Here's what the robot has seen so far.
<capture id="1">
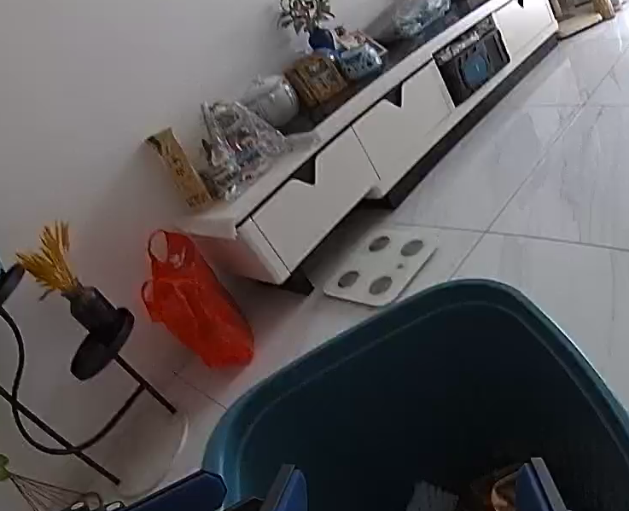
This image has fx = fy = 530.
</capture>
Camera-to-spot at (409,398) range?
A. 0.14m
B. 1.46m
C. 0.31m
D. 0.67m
C
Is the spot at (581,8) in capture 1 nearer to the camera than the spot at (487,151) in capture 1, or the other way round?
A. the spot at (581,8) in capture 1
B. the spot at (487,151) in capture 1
B
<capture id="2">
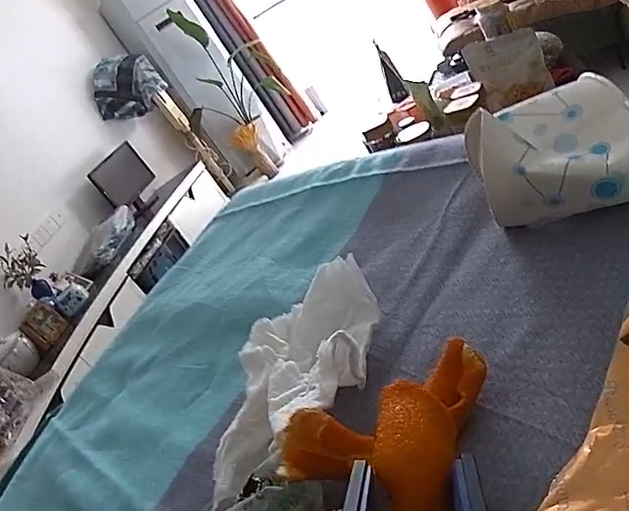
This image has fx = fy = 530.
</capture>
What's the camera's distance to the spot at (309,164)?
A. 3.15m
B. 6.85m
A
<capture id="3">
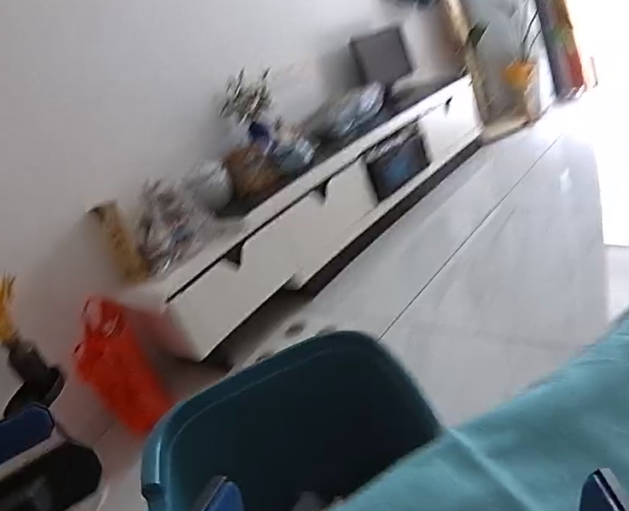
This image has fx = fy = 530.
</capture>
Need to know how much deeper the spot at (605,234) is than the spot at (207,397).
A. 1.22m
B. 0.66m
A
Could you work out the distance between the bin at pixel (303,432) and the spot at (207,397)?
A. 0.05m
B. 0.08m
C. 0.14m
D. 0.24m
B
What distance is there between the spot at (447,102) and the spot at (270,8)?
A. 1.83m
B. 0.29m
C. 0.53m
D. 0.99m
D
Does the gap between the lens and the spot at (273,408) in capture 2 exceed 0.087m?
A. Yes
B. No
A
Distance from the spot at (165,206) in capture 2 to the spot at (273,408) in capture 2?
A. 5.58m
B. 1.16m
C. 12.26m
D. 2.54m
D
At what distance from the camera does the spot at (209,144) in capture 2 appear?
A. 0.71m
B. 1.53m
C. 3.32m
C
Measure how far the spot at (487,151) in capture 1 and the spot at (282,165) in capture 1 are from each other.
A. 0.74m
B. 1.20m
A
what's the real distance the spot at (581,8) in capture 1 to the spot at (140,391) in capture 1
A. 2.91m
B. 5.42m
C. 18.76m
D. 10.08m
A
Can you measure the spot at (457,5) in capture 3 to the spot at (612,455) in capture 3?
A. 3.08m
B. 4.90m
A
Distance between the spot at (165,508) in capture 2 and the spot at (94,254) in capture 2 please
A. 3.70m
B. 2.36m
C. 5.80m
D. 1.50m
B
